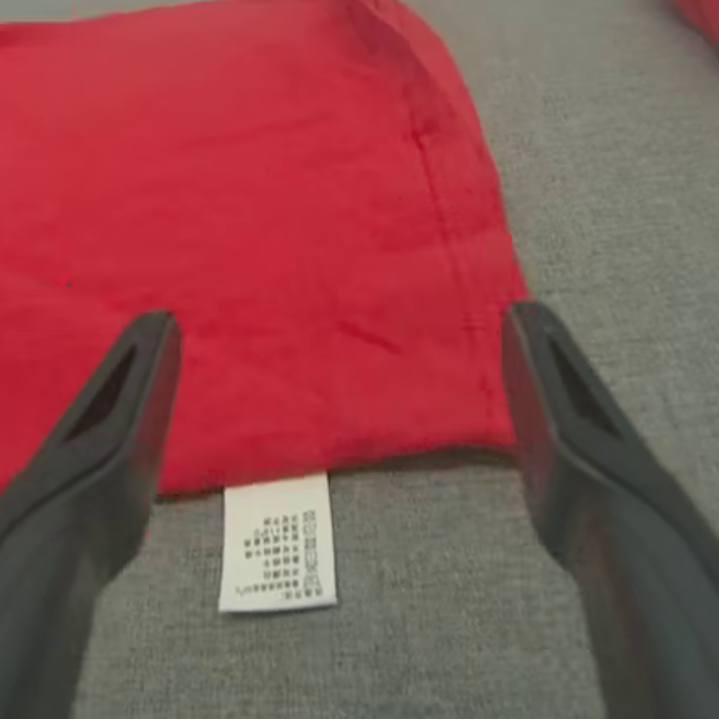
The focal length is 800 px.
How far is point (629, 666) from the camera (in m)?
0.07
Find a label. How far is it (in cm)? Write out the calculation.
Location: (277, 540)
Edges: (270, 482), (278, 612)
Size in pixels = sqrt((278 - 270)^2 + (612 - 482)^2) = 130 px
Physical size ≈ 2.9 cm
Depth = focal length * physical size / size in pixels = 800 * 2.9 / 130 = 17.8 cm
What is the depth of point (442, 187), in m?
0.25
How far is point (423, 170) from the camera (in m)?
0.26
